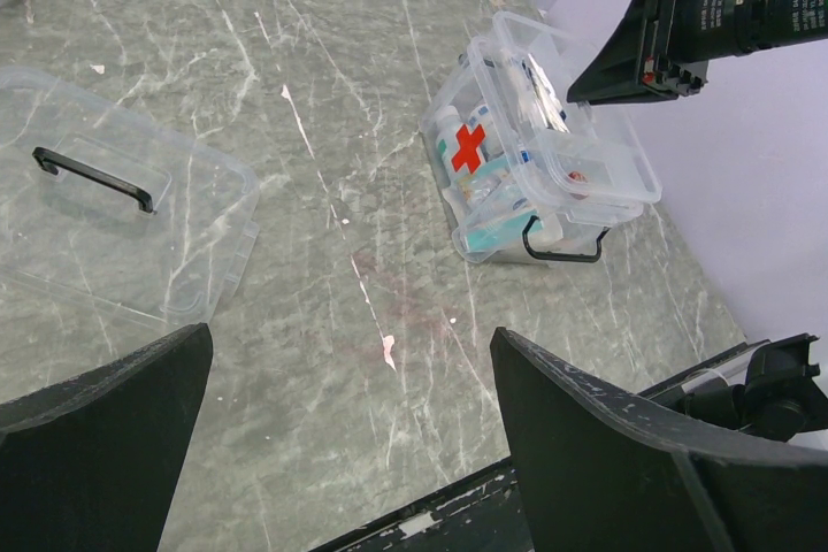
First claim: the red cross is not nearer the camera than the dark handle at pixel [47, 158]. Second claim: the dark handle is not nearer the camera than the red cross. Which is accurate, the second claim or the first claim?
the first claim

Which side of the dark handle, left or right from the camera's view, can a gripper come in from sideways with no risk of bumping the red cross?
left

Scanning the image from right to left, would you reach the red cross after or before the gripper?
before

